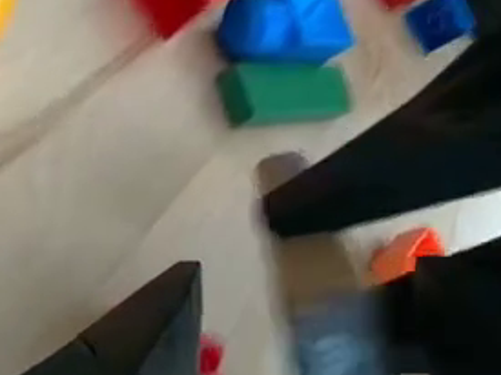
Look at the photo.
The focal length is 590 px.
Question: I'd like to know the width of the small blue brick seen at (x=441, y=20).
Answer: 3.7 cm

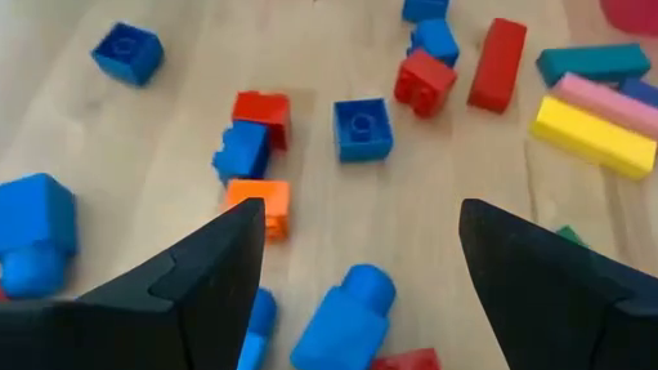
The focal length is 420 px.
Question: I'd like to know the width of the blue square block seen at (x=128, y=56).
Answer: 3.8 cm

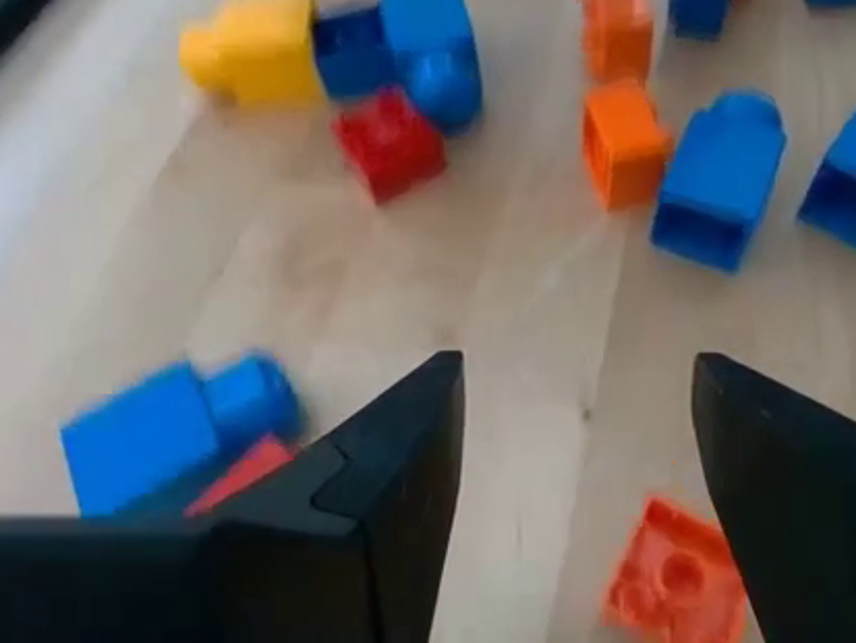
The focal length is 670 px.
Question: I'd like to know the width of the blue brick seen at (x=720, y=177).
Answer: 3.2 cm

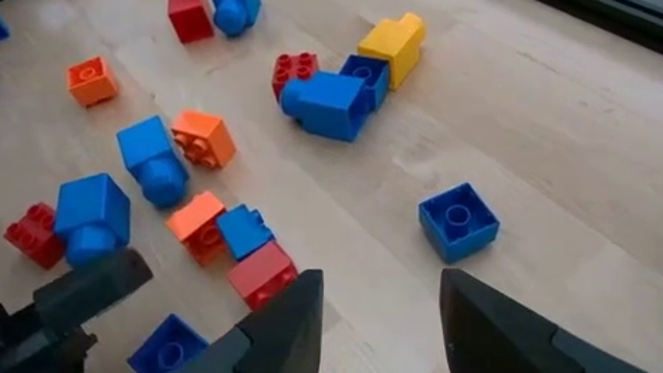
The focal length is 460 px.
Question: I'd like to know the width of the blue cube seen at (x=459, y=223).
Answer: 3.6 cm

